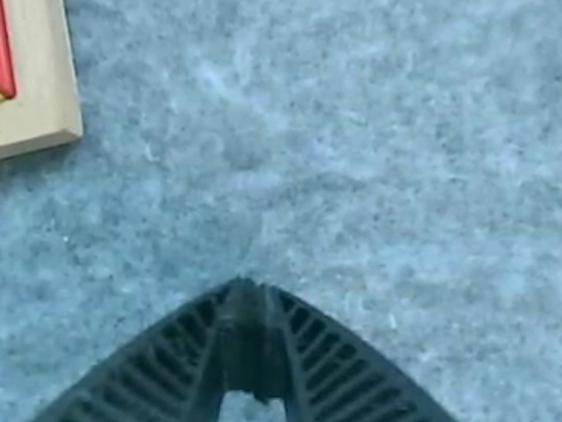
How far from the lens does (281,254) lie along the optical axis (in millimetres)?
137

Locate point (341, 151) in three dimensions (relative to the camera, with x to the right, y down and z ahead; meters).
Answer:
(0.012, -0.012, 0.137)

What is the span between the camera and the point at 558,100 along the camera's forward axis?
131 mm

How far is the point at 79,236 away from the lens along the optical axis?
0.14m

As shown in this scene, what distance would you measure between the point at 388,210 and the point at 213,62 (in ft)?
0.15

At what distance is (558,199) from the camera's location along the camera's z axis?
130 millimetres

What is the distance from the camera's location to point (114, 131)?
145 mm

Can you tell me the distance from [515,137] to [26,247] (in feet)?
0.33

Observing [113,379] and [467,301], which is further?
[467,301]

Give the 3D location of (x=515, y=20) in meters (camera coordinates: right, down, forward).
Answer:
(0.046, -0.037, 0.134)

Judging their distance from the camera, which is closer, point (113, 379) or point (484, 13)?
point (113, 379)

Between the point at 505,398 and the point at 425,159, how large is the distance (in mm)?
46

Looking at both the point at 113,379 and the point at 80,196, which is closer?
the point at 113,379

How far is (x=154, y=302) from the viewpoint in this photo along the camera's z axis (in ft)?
0.46

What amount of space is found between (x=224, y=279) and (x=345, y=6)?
2.37 inches

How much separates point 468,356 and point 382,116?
48mm

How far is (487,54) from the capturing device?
134mm

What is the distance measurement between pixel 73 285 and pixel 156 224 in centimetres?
2.1

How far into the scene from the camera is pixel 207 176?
14.1cm

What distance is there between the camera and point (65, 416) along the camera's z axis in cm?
9.4

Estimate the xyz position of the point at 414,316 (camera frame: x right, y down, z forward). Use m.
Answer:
(0.025, 0.020, 0.132)
